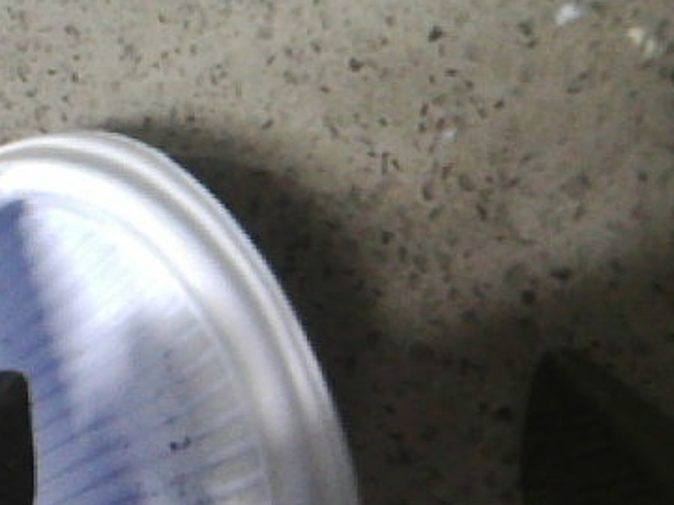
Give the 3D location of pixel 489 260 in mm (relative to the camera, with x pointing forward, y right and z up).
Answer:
(135, 22, -1)

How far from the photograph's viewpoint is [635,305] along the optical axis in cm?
12.6

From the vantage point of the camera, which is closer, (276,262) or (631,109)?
(631,109)

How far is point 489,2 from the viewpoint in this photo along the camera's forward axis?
13.6 cm

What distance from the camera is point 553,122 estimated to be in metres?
0.132

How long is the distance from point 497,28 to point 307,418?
0.063m

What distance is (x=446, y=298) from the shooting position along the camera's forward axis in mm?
138

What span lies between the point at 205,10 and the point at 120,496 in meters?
0.083

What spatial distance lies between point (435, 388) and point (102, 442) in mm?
51

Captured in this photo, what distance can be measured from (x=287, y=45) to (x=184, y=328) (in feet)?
0.168

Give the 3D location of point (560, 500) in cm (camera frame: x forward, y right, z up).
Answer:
(11.2, 2.6, -2.9)

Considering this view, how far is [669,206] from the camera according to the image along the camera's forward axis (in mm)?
125

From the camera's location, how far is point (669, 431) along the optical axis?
0.316 ft

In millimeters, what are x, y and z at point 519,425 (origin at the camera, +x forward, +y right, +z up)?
(132, 25, -24)

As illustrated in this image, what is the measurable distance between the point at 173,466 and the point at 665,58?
3.53 inches

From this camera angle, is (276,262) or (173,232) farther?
(276,262)

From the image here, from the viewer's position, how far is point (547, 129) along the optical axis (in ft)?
0.434

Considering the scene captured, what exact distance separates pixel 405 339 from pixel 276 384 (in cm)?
2.6

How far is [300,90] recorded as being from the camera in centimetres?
15.0

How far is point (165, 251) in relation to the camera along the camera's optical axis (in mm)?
131
